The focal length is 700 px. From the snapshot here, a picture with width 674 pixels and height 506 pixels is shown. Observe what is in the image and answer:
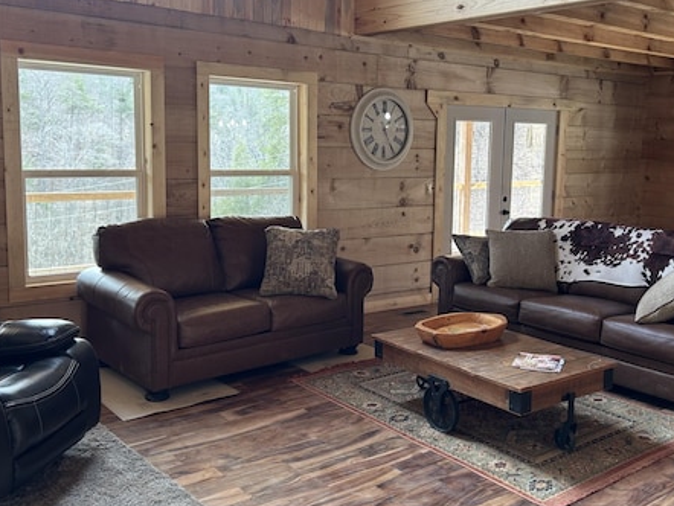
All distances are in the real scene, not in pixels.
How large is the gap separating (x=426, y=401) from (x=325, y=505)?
36.5 inches

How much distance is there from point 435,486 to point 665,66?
6254 mm

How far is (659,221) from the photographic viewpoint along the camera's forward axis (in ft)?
26.2

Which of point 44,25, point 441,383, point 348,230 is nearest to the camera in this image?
point 441,383

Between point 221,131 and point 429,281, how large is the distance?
2391mm

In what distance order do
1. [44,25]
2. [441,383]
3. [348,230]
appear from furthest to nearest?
[348,230] > [44,25] > [441,383]

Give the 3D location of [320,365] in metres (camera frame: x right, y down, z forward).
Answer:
(-0.10, 0.72, 4.51)

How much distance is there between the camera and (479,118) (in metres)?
6.37

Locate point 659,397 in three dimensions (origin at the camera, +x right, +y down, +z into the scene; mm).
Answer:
(1779, 795, 3783)

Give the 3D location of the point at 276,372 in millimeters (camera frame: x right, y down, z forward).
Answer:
(-370, 740, 4373)

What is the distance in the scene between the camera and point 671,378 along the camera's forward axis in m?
3.69

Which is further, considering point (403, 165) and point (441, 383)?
point (403, 165)

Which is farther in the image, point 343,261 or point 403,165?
point 403,165

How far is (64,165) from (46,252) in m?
0.56

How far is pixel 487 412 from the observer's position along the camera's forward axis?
3726 millimetres

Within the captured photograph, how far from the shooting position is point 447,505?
2821 millimetres

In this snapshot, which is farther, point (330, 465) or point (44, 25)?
point (44, 25)

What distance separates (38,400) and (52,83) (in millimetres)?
2282

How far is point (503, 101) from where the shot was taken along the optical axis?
6.47 m

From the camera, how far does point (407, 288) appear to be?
6.18 metres

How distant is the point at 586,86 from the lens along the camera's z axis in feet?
23.8

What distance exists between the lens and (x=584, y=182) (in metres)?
7.46

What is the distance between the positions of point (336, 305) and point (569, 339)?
1.47 m
